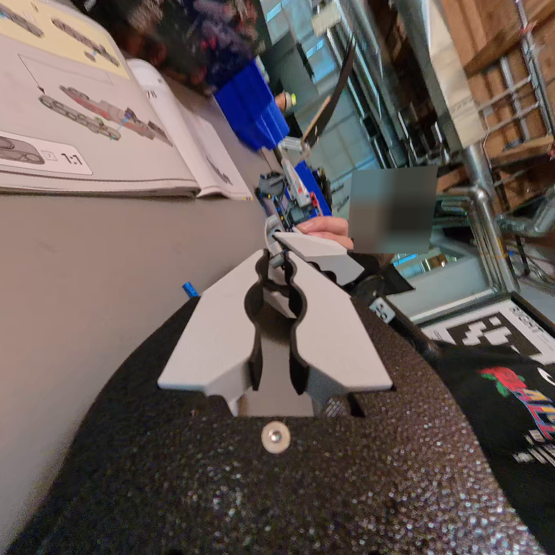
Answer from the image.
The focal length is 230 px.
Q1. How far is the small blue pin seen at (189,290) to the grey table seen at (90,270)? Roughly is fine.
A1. 6 cm

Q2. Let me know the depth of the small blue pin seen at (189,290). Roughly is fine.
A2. 16 cm

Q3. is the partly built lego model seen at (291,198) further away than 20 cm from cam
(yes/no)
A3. yes

